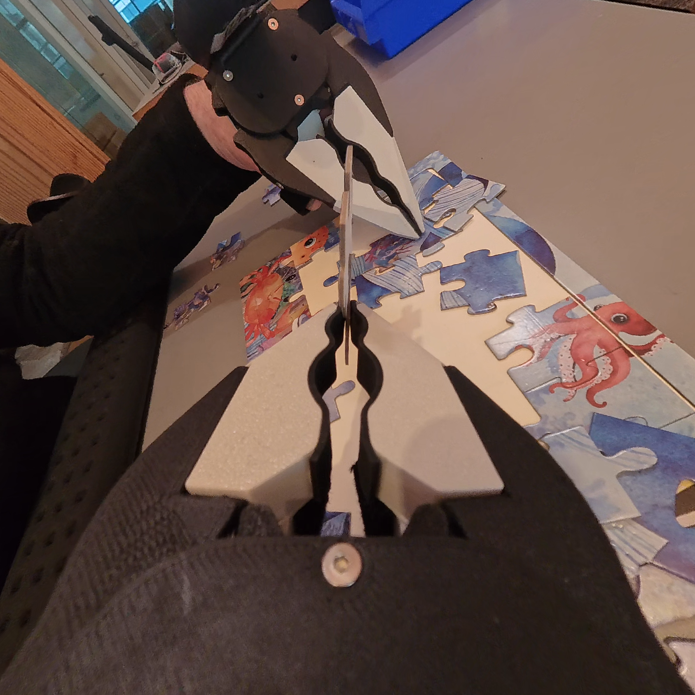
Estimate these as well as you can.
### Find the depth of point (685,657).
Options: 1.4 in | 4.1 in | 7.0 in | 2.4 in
4.1 in

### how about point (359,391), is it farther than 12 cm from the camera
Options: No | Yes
Yes

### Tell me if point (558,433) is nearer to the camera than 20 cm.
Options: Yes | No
Yes

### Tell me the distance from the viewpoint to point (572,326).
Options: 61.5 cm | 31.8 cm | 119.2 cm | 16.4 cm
16.4 cm

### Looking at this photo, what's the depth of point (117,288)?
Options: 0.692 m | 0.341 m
0.341 m

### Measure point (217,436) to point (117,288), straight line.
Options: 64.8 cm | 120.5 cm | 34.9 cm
34.9 cm

